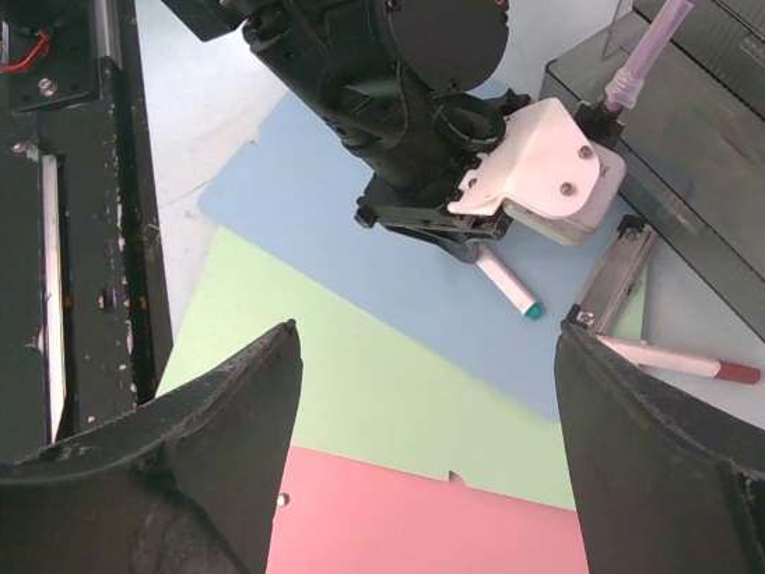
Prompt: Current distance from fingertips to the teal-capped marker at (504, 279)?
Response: 26.5 cm away.

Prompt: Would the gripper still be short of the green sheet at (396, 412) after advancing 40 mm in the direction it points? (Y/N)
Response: Y

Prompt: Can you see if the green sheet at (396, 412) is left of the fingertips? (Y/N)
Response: Y

